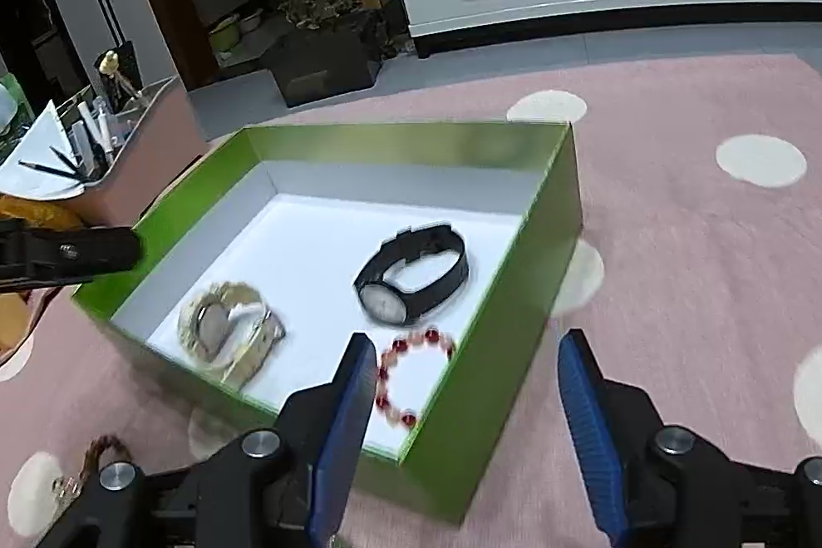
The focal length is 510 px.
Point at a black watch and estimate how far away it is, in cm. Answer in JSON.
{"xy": [392, 307], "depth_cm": 27.7}
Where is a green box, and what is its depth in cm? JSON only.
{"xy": [434, 476], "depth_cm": 16.2}
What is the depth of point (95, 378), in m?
0.296
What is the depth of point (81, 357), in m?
0.317
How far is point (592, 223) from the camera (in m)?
0.321
